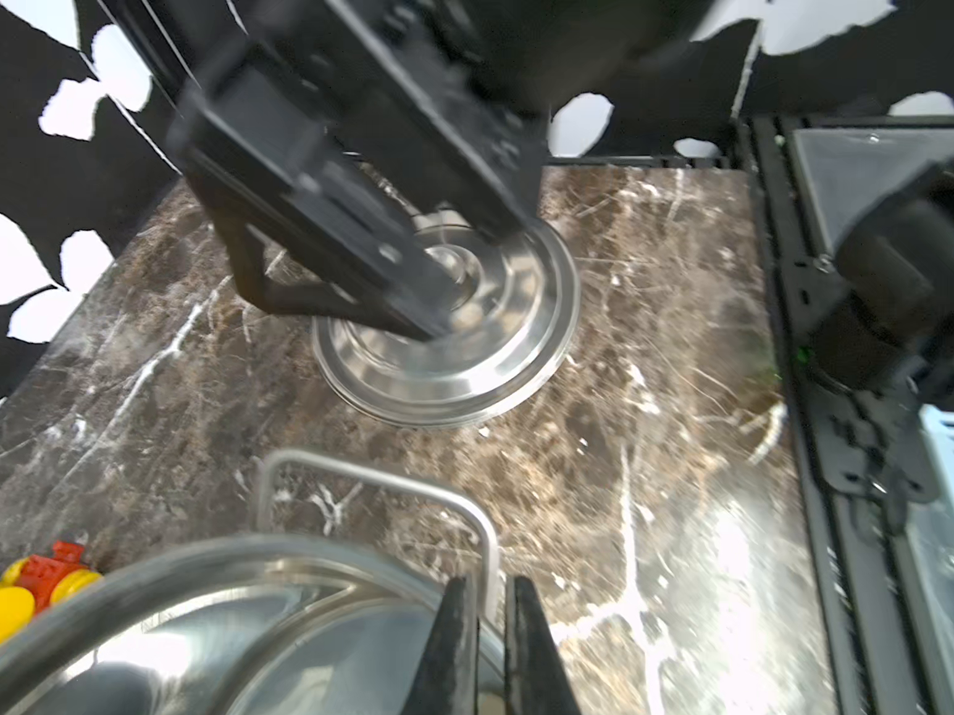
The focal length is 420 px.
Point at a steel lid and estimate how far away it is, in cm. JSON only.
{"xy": [449, 381], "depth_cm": 35.7}
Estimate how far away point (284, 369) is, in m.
0.391
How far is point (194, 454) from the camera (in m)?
0.357
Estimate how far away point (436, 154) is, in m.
0.088
